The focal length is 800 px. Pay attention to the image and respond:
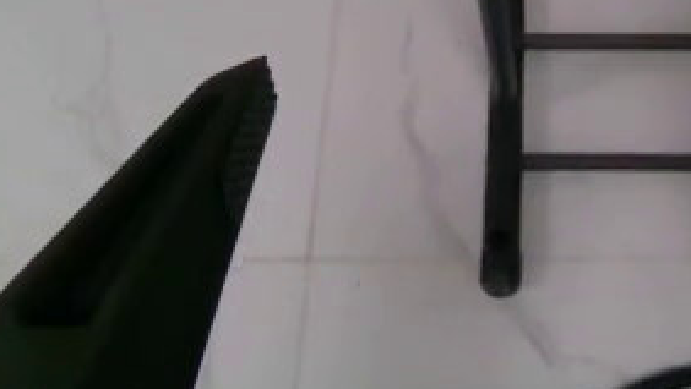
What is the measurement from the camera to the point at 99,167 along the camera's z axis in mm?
930

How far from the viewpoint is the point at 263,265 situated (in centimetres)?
85.8

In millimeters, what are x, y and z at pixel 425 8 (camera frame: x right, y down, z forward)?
(91, -216, 921)

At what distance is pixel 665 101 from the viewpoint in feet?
2.685

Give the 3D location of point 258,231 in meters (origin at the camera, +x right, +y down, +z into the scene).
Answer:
(-0.086, 0.036, 0.872)

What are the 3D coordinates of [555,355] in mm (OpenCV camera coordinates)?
(200, 155, 766)

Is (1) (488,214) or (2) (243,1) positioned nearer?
(1) (488,214)

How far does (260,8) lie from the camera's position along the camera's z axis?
96.5 cm

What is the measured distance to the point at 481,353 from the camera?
78.2cm

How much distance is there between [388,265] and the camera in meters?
0.831

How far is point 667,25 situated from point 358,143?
1.215ft

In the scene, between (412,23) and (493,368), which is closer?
(493,368)

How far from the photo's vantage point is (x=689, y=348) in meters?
0.739

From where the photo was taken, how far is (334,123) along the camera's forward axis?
2.934 ft

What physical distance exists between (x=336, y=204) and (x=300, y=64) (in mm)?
175

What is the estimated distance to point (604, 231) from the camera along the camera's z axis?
792 mm

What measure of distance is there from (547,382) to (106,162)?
52.0cm

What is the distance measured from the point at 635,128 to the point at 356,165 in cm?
30.1

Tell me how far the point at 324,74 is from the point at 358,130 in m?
0.083

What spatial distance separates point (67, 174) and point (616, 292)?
0.592 meters
